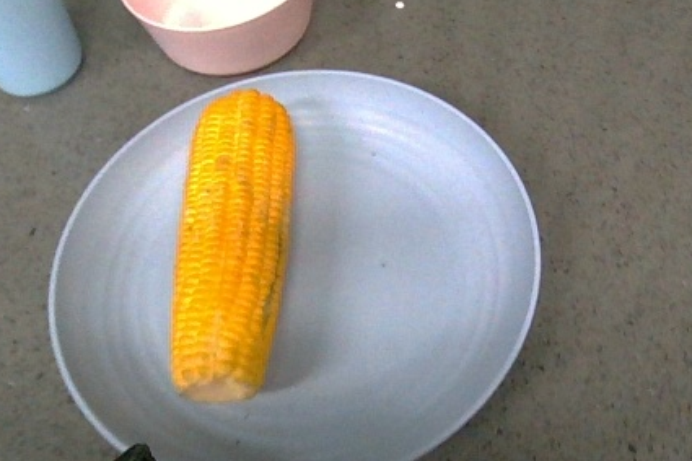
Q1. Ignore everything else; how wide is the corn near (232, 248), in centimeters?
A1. 4.7 cm

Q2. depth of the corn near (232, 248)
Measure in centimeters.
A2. 27.5 cm

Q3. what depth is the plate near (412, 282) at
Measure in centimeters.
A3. 30.8 cm

